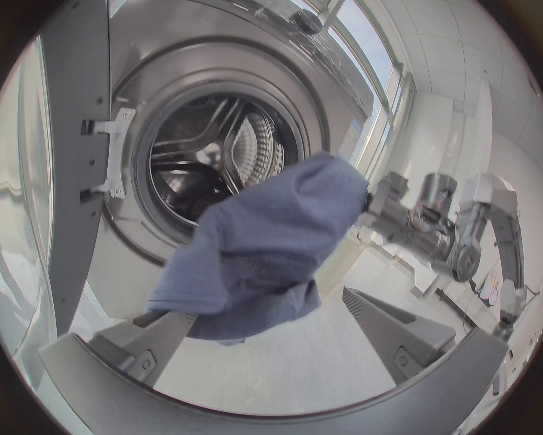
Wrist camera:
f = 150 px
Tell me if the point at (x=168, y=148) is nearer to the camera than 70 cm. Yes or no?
Yes
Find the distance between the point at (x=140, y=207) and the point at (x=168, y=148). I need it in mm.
299 mm
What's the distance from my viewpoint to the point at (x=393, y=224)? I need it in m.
0.153 m
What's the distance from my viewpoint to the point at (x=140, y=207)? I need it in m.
0.186 m
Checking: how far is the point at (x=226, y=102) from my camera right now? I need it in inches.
15.5 in
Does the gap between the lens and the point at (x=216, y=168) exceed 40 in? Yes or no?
No
